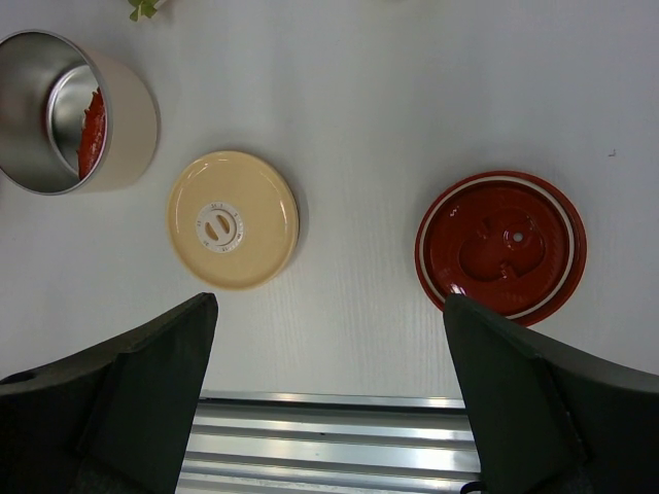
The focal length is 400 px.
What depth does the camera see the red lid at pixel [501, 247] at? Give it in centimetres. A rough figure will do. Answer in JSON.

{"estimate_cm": 30}

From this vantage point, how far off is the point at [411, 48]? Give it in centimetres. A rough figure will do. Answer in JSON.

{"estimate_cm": 29}

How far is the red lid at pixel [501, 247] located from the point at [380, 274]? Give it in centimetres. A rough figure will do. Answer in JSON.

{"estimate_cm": 9}

